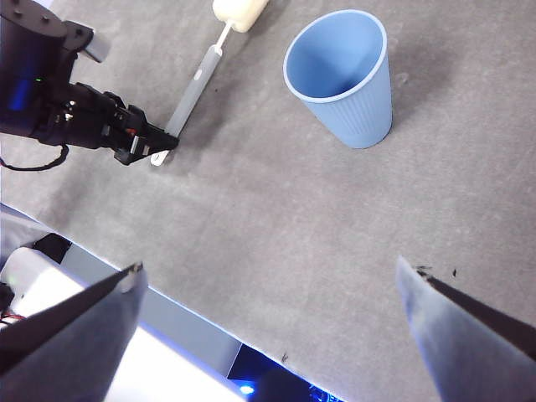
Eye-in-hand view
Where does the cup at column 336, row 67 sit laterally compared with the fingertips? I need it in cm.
I'd say 5.8 centimeters to the right.
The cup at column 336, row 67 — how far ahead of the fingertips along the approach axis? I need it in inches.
Around 10.2 inches forward.
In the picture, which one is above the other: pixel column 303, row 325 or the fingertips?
The fingertips appear above pixel column 303, row 325 in the picture.
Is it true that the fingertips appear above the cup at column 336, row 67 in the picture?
No.
